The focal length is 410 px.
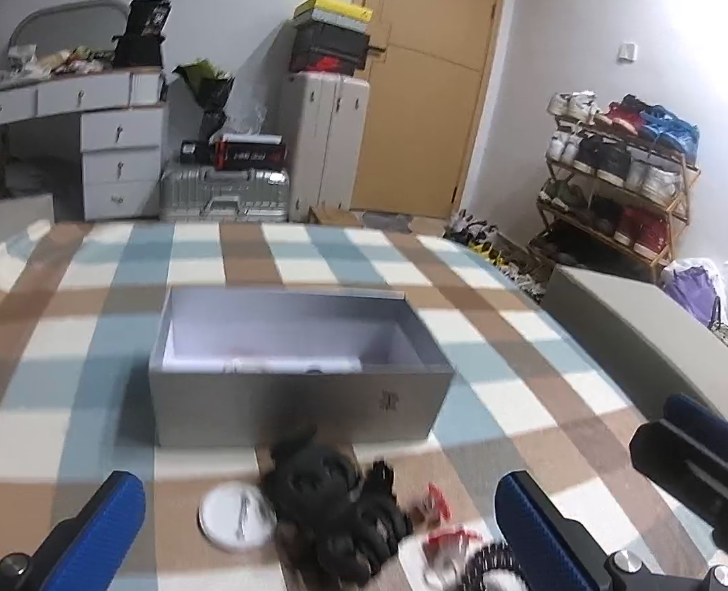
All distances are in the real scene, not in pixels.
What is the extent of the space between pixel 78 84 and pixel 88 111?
0.419 feet

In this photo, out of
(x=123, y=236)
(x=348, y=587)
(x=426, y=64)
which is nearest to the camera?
(x=348, y=587)

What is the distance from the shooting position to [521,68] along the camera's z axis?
2086 millimetres

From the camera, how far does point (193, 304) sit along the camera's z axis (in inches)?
11.05

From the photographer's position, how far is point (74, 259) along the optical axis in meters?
0.414

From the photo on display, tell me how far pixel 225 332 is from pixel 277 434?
10.0cm

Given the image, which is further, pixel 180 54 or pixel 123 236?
pixel 180 54

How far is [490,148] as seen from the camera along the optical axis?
2428 mm

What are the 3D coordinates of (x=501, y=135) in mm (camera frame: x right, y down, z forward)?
(849, -995, 2318)

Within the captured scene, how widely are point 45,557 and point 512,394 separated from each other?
36.1 centimetres

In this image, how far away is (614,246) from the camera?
4.476 ft

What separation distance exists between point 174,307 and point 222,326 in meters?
0.039

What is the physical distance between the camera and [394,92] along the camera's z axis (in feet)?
7.067

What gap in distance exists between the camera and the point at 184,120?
1.752 meters

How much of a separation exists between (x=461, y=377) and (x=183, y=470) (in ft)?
0.805

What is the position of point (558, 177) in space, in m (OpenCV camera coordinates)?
(0.915, -0.578, 1.746)

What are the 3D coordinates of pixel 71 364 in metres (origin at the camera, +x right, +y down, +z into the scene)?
(-0.229, 0.047, 0.263)

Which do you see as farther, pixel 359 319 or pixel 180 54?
pixel 180 54

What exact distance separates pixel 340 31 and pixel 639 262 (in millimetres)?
1493

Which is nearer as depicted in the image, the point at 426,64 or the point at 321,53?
the point at 321,53

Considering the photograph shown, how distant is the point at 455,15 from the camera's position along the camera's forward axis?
6.565 feet

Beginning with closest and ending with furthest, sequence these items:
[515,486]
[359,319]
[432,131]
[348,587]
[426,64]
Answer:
[515,486]
[348,587]
[359,319]
[426,64]
[432,131]

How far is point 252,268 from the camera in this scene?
18.57 inches
